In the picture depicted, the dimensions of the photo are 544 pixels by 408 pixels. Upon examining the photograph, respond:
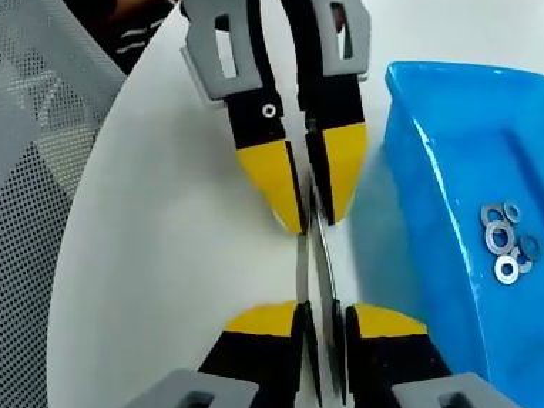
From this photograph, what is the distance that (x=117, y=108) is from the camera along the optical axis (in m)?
0.214

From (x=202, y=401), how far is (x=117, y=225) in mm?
129

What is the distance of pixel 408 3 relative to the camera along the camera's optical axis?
0.891 feet

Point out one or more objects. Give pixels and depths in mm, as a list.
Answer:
- container (440,250): 100 mm

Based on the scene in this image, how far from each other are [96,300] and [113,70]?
0.202 metres

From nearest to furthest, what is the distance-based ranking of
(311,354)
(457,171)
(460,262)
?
(460,262) → (311,354) → (457,171)

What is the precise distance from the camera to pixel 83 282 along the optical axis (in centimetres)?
14.4

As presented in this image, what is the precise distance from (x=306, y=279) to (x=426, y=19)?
30.1cm

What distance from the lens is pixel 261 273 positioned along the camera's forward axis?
138mm

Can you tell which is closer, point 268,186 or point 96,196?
point 268,186

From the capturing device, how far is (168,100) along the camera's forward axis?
0.687 feet

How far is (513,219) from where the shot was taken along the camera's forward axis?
0.125 m

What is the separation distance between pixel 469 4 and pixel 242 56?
0.385 m

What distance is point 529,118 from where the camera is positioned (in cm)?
13.7

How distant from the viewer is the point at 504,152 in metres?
0.151

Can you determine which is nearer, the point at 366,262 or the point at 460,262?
the point at 460,262

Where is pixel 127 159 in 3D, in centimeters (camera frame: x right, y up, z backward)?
(-9.8, 2.6, -18.4)

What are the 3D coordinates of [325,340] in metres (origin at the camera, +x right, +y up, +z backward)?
(0.021, -0.060, -0.119)
